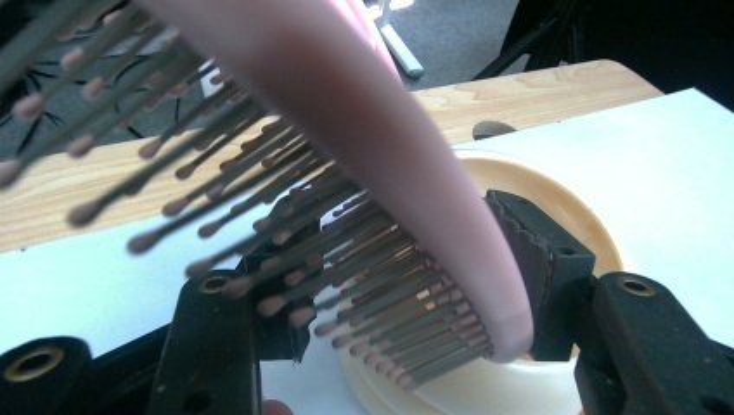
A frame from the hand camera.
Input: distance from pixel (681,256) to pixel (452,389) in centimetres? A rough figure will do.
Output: 25
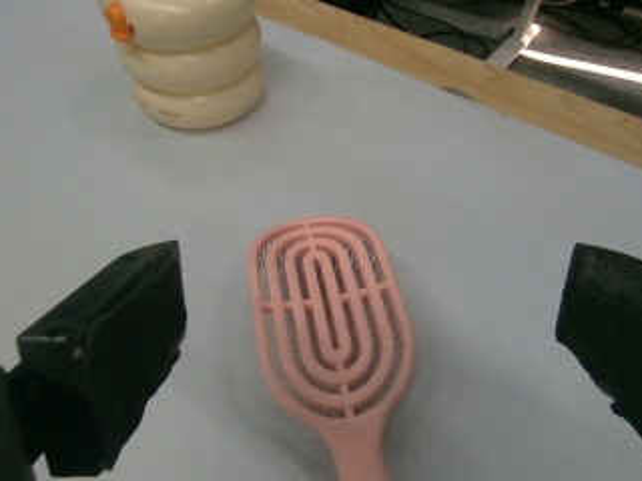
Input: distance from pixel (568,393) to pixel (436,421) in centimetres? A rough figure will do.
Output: 7
